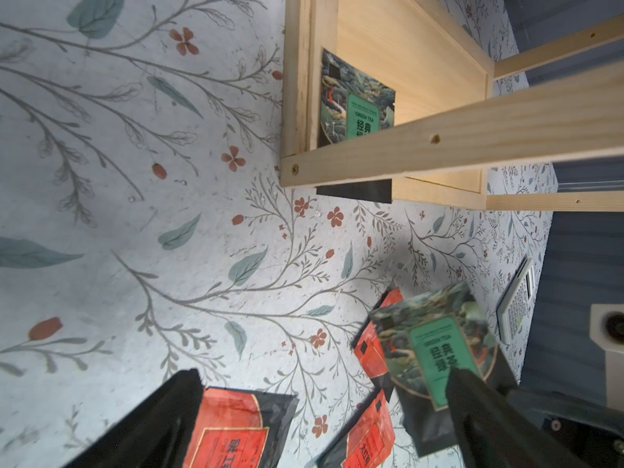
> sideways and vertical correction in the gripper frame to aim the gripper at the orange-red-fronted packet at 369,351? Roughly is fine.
5 centimetres right / 12 centimetres down
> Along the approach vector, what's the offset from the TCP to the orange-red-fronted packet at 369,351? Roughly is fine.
11 centimetres
